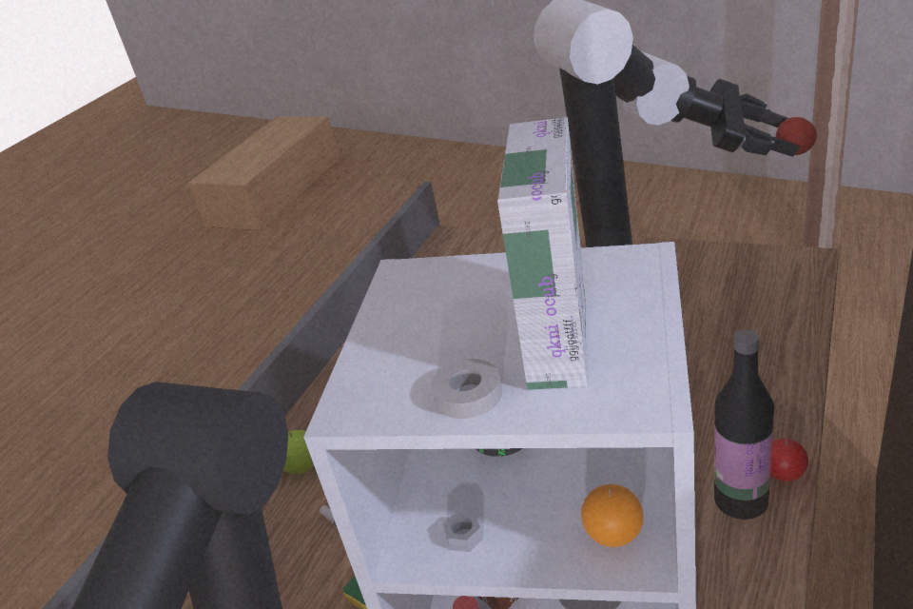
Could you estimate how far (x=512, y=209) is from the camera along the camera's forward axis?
0.683 metres

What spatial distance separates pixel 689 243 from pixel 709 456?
25.44 inches

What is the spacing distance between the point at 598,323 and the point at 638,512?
0.205 m

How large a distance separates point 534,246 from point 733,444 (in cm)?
56.7

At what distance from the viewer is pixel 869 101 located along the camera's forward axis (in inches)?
115.50

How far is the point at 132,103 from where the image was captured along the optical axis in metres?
5.635

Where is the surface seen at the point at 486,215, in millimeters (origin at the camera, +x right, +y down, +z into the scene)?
(125, -371, 3447)

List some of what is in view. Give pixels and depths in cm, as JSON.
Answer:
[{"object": "nut", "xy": [465, 539], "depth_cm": 91.4}]

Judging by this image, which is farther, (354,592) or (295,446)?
(295,446)

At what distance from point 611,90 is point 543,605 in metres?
0.701

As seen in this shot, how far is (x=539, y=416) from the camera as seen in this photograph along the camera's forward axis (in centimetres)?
76.1

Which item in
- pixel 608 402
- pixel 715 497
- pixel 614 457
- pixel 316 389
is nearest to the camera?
pixel 608 402

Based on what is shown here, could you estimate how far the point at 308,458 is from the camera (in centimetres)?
138.7

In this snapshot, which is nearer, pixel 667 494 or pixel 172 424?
pixel 172 424

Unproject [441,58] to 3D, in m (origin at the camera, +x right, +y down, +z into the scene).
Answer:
(-0.070, -1.165, 3.914)

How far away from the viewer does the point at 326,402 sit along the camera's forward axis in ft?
2.718

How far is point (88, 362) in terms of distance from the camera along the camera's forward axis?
3.035m

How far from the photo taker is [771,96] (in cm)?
312.3
